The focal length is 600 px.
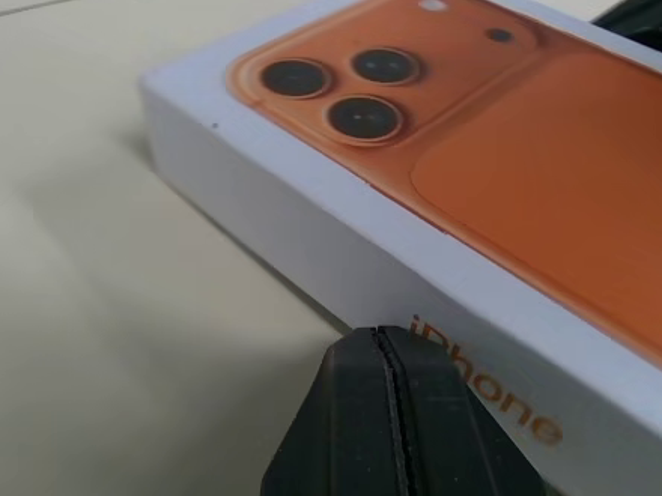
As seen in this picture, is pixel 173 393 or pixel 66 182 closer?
pixel 173 393

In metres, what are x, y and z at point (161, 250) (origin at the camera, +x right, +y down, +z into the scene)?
(-0.035, 0.001, 0.122)

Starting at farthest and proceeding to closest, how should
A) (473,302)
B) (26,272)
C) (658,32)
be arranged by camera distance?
1. (658,32)
2. (26,272)
3. (473,302)

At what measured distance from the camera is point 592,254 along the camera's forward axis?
92 millimetres

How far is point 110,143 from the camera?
0.475ft

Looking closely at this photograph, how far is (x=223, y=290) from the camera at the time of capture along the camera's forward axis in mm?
117

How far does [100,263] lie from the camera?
116mm

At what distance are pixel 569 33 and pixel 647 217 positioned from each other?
0.062 metres

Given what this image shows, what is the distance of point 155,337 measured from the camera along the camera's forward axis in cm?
10.6

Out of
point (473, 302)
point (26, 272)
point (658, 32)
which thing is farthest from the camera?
point (658, 32)

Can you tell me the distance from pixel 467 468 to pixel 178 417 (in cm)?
5.3

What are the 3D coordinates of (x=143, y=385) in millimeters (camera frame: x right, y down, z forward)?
(-32, 23, 98)

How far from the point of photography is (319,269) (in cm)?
10.4

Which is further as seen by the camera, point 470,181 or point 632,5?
point 632,5

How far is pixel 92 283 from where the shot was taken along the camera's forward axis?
0.367 ft

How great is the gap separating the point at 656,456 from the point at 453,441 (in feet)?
0.104

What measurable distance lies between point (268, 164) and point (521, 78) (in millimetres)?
62

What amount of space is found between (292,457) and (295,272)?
50mm

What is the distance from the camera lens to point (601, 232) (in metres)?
0.096

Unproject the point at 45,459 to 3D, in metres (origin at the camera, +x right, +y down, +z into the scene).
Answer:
(-0.043, 0.032, 0.086)

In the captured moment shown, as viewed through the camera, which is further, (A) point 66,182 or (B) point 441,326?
(A) point 66,182

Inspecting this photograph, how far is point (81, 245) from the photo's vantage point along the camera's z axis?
11.8 centimetres
